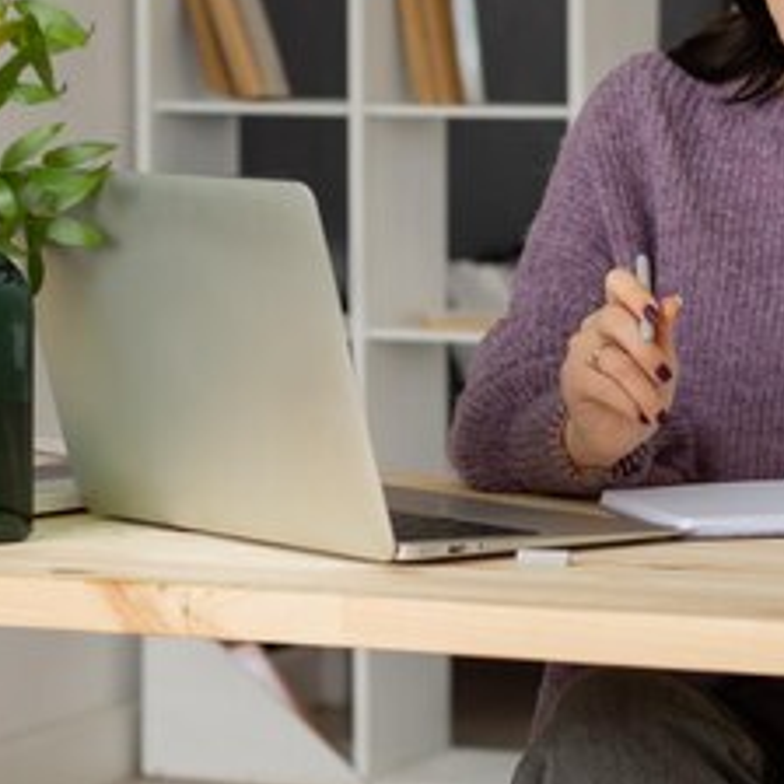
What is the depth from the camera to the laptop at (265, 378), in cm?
203.1
